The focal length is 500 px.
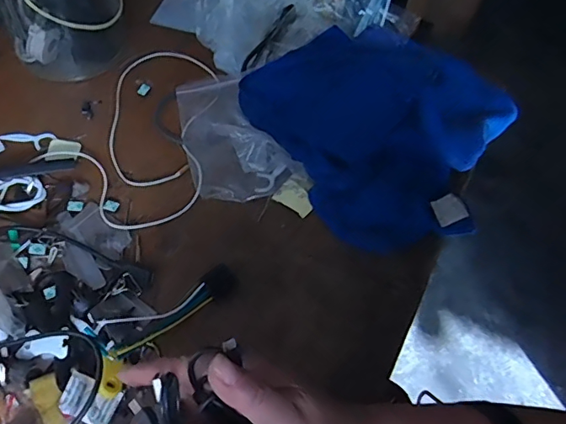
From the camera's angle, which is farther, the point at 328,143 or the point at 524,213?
the point at 524,213

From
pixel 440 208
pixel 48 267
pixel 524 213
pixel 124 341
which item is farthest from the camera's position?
pixel 524 213

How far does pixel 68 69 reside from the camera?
1.786ft

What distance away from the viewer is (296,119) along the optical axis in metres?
0.471

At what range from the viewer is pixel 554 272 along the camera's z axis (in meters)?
1.366

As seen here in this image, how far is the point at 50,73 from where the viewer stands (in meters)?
0.541

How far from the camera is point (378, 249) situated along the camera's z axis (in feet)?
1.441

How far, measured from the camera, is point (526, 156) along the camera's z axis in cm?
152.3

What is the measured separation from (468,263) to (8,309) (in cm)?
119.9

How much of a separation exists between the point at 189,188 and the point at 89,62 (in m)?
0.213

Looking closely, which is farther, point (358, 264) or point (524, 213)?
point (524, 213)

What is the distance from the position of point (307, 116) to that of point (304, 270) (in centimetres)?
14.7

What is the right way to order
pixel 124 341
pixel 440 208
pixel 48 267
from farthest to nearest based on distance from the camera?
pixel 440 208 > pixel 48 267 > pixel 124 341

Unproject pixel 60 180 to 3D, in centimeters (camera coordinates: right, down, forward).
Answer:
(-21.4, -3.0, 46.1)

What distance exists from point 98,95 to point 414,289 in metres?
0.380

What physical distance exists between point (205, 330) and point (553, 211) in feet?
4.671

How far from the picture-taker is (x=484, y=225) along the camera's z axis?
1471mm

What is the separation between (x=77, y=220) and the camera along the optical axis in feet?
1.414

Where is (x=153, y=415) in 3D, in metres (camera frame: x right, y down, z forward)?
(-0.070, 0.109, 0.260)

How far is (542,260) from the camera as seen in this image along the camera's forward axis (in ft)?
4.590

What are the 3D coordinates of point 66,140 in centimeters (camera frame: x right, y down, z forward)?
(-21.7, -7.2, 48.1)

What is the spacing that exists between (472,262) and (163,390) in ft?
3.993

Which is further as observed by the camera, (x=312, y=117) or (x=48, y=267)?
(x=312, y=117)
